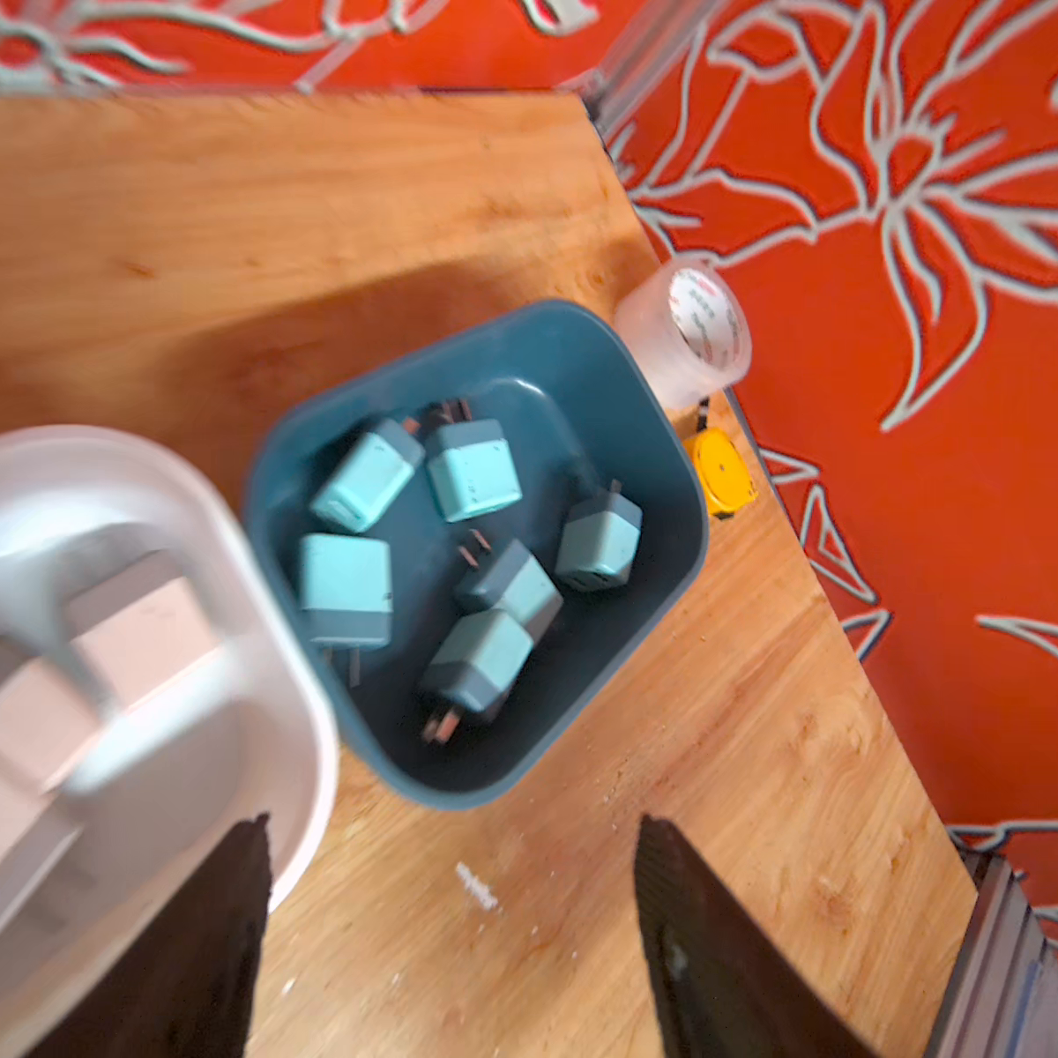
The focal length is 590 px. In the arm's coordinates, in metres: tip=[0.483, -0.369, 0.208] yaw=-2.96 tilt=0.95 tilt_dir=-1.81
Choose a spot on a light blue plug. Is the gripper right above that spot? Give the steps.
Light blue plug: pixel (380, 465)
Spot straight below the gripper: (232, 792)
Offset right in the picture: about 0.041 m
Offset up in the picture: about 0.128 m
Picture right, in the arm's axes = (cos(yaw), sin(yaw)) = (cos(-2.96), sin(-2.96)) = (-0.984, -0.181)
Picture up, in the arm's axes = (-sin(yaw), cos(yaw)) = (0.181, -0.984)
Move = offset right * picture right + offset up * picture up = 0.041 * (-0.984, -0.181) + 0.128 * (0.181, -0.984) = (-0.017, -0.133) m
Goal = tip + move = (0.483, -0.369) + (-0.017, -0.133) = (0.466, -0.502) m
Distance to move = sqrt((-0.017)^2 + (-0.133)^2) = 0.134 m
Lined up (within 0.02 m)? 0.134 >= 0.02, so no
